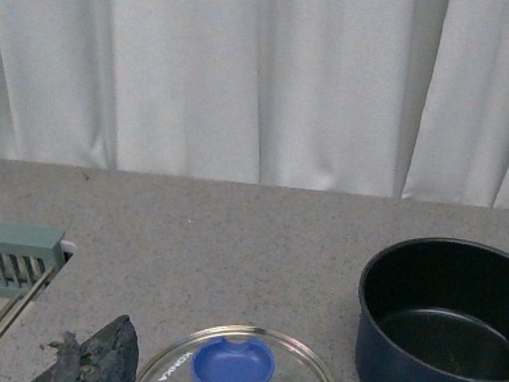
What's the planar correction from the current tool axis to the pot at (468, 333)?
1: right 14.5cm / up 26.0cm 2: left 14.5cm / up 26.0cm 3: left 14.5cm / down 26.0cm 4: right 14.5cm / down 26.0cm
4
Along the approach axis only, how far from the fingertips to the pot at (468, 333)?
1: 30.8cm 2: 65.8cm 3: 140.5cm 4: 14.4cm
1
